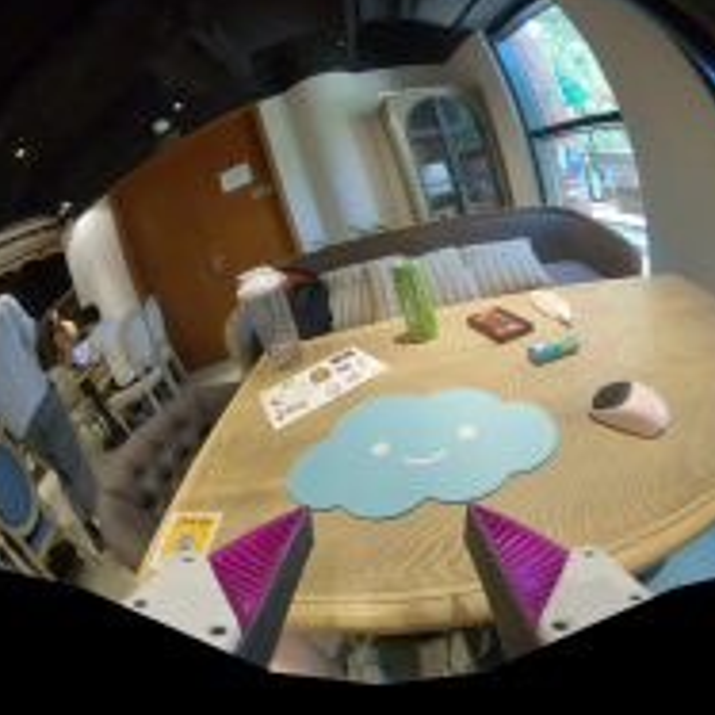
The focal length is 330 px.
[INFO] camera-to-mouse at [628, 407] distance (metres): 0.27
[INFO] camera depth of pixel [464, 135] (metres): 2.25
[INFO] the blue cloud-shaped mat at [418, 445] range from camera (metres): 0.38
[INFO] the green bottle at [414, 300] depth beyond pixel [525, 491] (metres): 0.32
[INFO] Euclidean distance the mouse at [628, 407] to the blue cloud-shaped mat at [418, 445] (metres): 0.25
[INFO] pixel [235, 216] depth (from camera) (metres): 2.87
